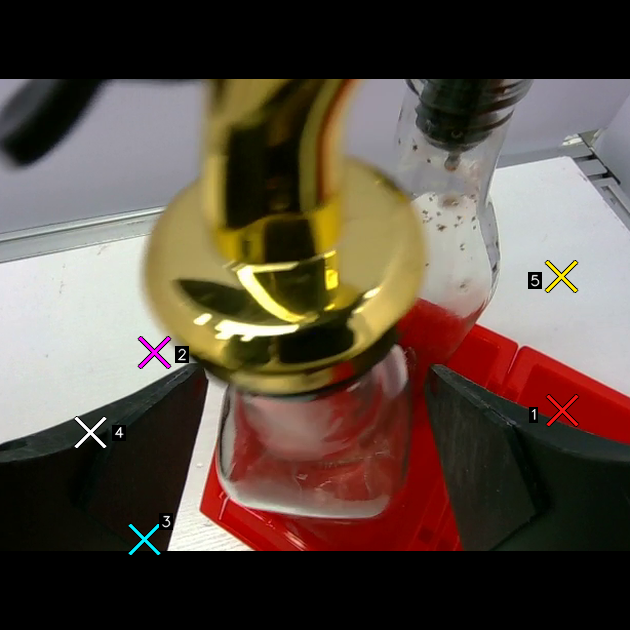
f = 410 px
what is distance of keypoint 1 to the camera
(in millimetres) approx. 239 millimetres
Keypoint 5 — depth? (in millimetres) approx. 352 millimetres
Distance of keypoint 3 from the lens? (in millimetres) approx. 99 millimetres
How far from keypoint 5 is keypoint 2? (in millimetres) approx. 354 millimetres
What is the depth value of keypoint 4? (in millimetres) approx. 83 millimetres
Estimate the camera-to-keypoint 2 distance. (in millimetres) approx. 328 millimetres
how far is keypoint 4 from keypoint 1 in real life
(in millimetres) approx. 251 millimetres
